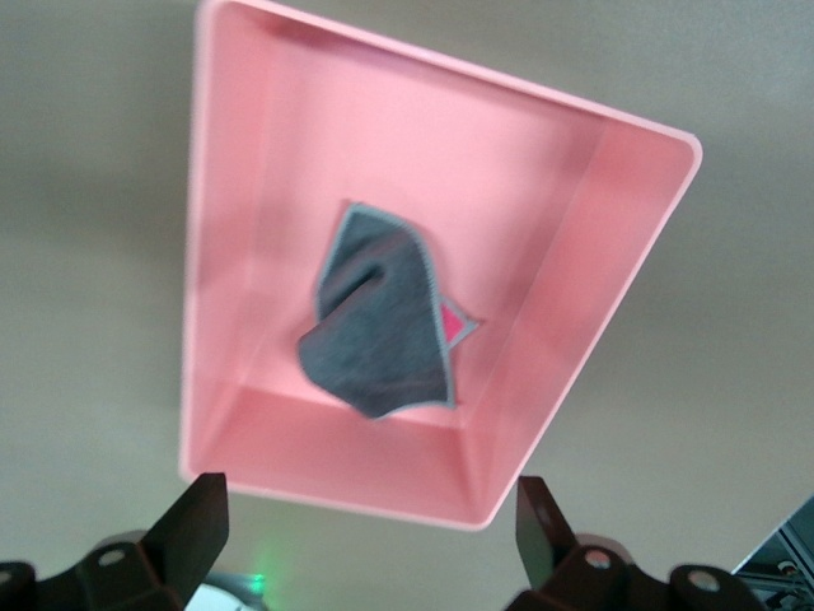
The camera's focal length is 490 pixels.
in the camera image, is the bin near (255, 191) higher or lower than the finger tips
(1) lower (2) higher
2
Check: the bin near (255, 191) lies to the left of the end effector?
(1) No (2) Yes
2
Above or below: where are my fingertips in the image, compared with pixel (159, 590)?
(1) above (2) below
1
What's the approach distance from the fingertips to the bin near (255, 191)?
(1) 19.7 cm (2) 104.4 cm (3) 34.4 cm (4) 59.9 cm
1
